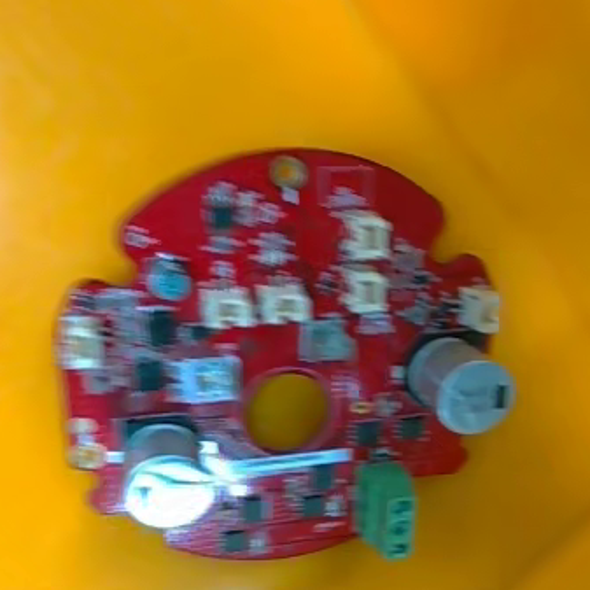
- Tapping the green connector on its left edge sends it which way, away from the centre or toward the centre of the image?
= away from the centre
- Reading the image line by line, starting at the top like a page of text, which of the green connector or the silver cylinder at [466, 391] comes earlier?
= the silver cylinder
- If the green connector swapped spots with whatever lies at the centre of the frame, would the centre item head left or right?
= right
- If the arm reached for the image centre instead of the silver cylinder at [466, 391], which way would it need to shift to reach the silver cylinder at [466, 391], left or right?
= right
